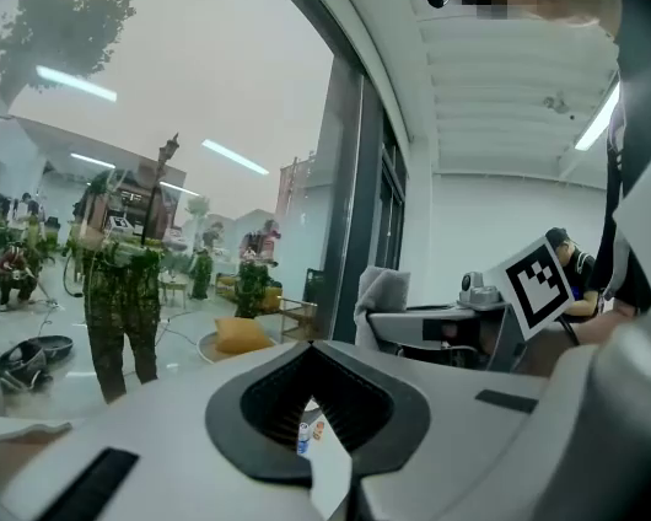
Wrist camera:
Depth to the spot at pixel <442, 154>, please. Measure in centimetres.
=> 206.7 centimetres
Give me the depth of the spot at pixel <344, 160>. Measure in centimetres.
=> 97.4 centimetres
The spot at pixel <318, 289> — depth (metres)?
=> 0.919 metres
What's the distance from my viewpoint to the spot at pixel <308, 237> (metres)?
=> 0.859 metres
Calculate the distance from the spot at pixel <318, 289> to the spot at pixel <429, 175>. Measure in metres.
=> 1.587 metres
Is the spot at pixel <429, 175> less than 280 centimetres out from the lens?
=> yes
